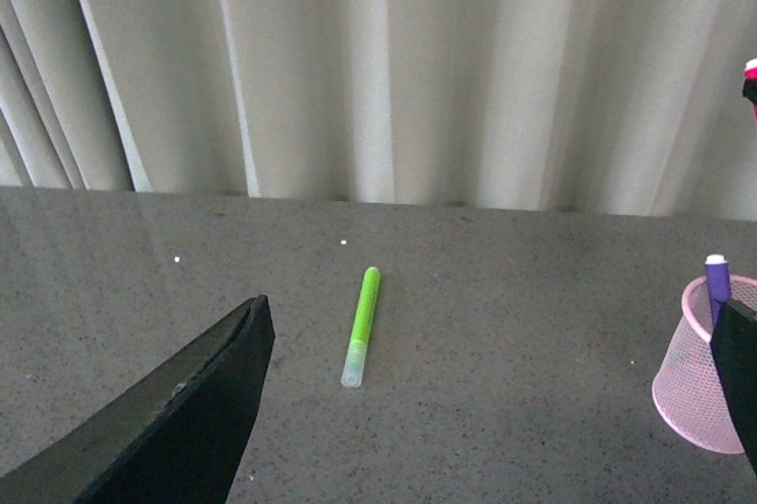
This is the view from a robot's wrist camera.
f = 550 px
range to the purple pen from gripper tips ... 33.8 cm
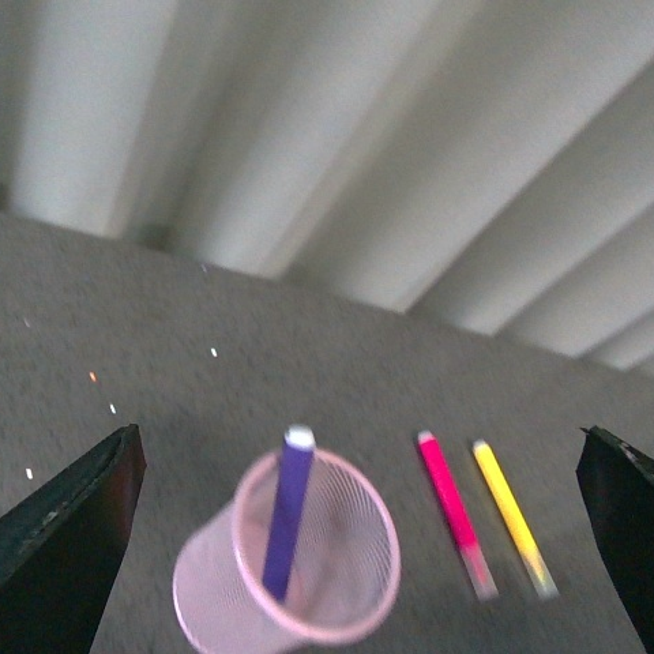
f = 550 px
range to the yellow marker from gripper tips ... 41.9 cm
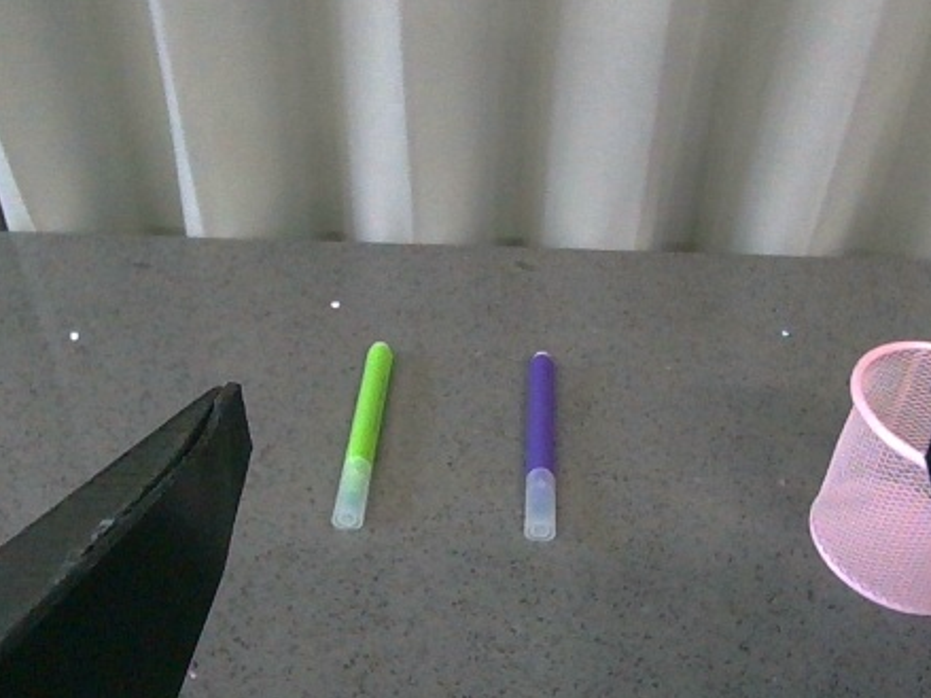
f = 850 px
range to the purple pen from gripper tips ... 37.7 cm
